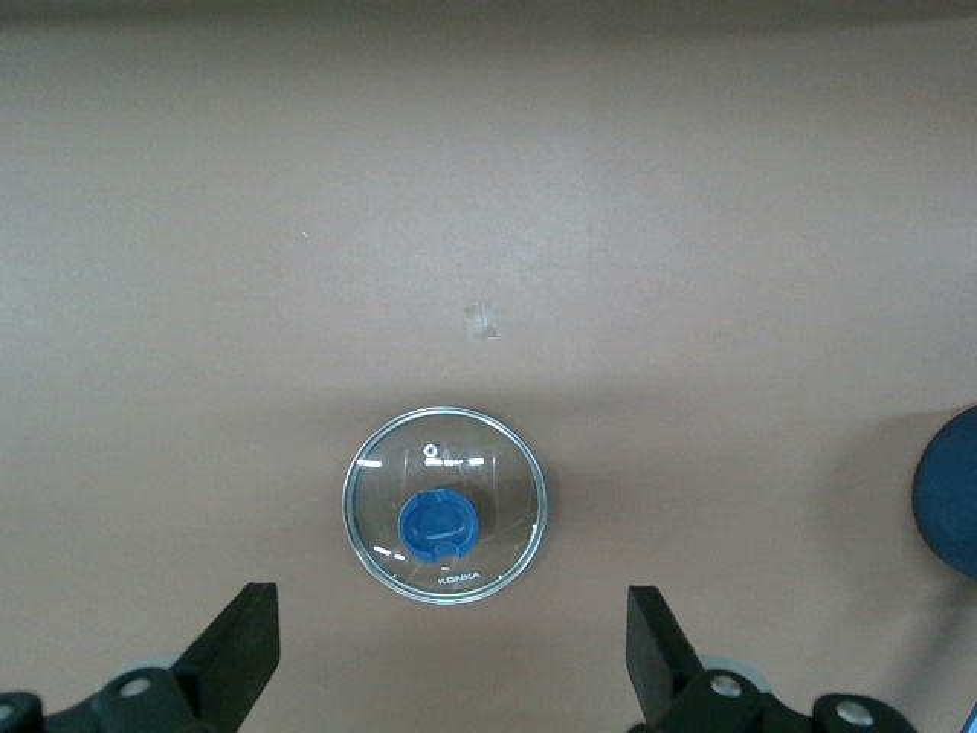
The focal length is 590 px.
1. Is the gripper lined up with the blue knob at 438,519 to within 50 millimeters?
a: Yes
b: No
b
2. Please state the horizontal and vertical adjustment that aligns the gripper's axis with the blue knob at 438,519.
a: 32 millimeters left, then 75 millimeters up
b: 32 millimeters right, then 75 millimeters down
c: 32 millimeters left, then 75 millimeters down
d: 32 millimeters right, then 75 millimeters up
c
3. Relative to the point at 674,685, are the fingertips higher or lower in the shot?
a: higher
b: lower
a
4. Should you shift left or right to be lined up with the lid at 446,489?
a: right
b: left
b
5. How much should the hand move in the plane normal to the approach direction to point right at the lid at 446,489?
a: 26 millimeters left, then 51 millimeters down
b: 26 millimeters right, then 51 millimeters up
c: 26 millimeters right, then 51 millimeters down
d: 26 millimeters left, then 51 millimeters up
a
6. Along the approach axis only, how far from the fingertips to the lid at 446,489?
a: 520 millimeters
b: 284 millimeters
b
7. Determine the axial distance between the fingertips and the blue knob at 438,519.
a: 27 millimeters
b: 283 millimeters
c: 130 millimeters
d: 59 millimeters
b
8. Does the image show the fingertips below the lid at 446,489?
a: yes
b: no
a
